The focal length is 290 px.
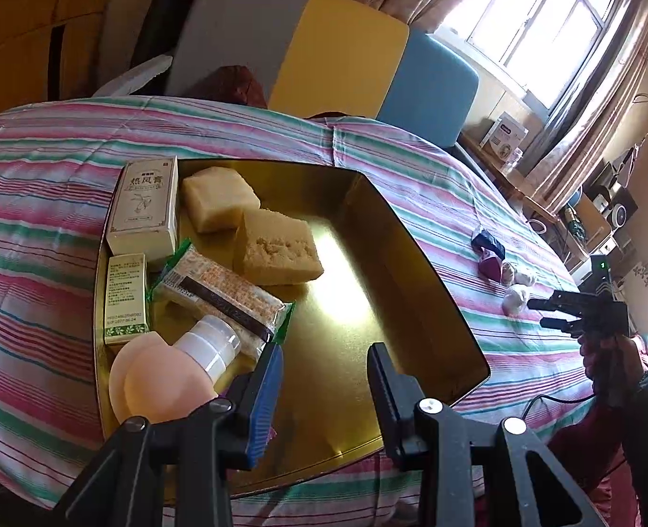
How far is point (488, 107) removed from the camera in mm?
1248

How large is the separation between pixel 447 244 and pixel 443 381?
25.8 cm

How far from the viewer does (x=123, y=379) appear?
12.7cm

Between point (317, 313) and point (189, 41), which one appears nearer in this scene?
point (317, 313)

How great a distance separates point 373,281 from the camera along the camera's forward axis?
0.309 meters

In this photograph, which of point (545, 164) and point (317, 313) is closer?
point (317, 313)

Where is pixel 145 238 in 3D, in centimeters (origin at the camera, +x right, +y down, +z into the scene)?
(-13.0, -1.9, 18.4)

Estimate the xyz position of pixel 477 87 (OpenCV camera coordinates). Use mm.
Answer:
(639, -745, 933)

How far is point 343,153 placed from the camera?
0.494 metres

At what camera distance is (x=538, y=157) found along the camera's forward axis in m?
1.400

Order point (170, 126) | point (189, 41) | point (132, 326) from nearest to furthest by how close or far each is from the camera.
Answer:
point (132, 326) → point (170, 126) → point (189, 41)

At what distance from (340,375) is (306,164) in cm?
22.5

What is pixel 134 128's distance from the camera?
0.343 m

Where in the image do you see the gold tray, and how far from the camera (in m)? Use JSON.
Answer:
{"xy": [421, 283], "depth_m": 0.281}

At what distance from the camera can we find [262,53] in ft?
2.506

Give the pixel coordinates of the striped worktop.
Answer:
[22,227]

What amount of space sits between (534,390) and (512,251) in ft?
1.171

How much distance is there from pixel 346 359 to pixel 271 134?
0.380 m

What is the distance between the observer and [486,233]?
488 mm
